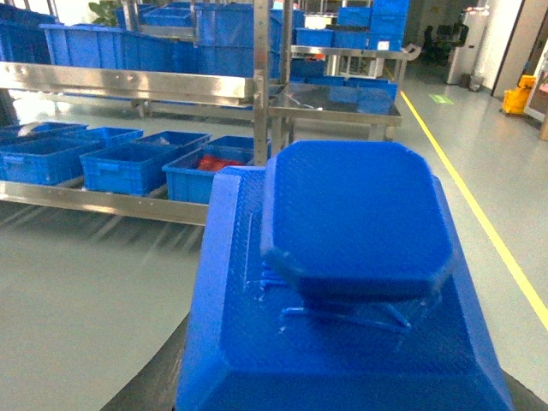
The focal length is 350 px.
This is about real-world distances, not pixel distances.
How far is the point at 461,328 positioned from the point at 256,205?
4.5 cm

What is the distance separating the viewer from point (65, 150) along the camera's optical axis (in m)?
1.855

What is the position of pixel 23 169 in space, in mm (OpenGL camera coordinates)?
(-1222, 212, -1634)

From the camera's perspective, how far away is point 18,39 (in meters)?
1.414

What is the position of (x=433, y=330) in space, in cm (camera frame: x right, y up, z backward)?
(2.7, -2.1, -6.2)

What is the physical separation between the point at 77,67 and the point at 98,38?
137 millimetres

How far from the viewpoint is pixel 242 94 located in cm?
128.0

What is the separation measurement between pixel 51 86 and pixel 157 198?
59.9cm

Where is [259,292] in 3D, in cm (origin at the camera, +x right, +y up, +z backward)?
(-0.4, -1.4, -6.3)

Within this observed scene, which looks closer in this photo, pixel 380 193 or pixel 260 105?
pixel 380 193

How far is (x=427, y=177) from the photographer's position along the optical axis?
0.204ft

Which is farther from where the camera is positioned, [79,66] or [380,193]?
[79,66]

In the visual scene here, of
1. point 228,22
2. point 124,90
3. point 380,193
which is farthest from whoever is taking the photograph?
point 228,22

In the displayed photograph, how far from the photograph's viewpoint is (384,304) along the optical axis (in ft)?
0.203

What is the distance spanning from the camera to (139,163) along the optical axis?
156.7 cm

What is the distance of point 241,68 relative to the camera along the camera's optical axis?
1.718m

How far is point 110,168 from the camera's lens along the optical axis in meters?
1.595

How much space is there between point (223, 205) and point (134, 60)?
1.620m

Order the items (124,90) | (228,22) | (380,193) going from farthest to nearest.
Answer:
(228,22), (124,90), (380,193)

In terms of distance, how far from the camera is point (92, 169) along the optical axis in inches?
63.42

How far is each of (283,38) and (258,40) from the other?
0.647 metres

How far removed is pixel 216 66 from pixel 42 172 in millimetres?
973

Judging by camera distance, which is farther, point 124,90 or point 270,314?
point 124,90
